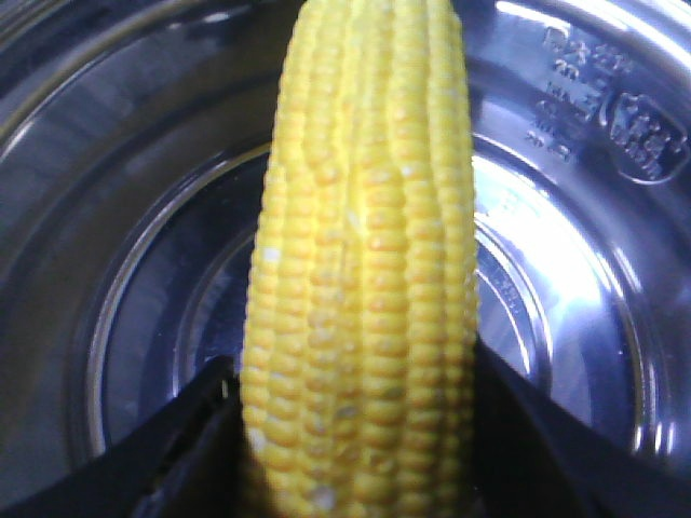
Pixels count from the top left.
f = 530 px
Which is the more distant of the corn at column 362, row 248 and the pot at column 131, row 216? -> It would be the pot.
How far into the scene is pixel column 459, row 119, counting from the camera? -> Approximately 0.106 m.
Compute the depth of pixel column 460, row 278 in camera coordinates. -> Roughly 0.097 m.
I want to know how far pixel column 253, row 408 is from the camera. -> Looks like 0.091 m.
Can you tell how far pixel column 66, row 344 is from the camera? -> About 0.171 m.
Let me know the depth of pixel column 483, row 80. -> Around 0.178 m.
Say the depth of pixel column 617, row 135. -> The depth is 0.158 m.
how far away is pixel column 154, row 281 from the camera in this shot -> About 0.193 m from the camera.
